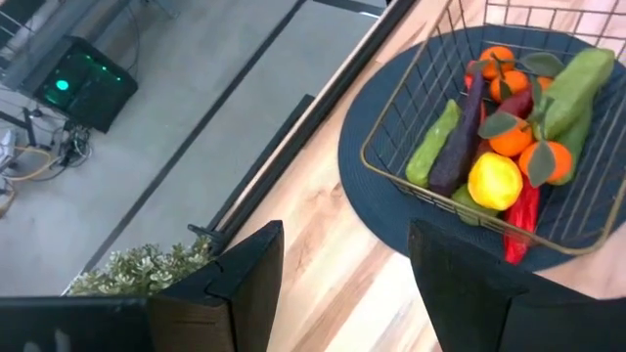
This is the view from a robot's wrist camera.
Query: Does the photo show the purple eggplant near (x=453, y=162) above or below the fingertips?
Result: The purple eggplant near (x=453, y=162) appears above the fingertips in the photo.
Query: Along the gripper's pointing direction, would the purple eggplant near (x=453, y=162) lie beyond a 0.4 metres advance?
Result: no
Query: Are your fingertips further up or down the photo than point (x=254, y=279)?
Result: In the photo, the fingertips appear further up.
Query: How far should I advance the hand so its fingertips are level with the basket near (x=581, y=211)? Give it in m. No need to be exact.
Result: It's 0.23 metres.
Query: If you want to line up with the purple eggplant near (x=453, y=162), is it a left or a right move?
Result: That's right.
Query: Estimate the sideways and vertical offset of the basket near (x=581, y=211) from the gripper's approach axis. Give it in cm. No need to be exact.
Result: The alignment correction needed for the basket near (x=581, y=211) in the gripper's frame is 29 centimetres right and 10 centimetres down.
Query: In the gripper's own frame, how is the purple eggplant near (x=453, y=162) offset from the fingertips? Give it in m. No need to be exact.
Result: The gripper should go 0.15 metres right, 0.05 metres down and 0.26 metres forward.
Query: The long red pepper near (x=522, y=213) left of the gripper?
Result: no
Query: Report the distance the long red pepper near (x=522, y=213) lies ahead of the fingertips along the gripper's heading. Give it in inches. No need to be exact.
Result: 8 inches from the fingertips.
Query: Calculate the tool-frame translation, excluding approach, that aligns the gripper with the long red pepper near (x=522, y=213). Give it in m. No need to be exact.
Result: The in-plane displacement from the gripper axis to the long red pepper near (x=522, y=213) amounts to 0.22 metres right and 0.10 metres down.
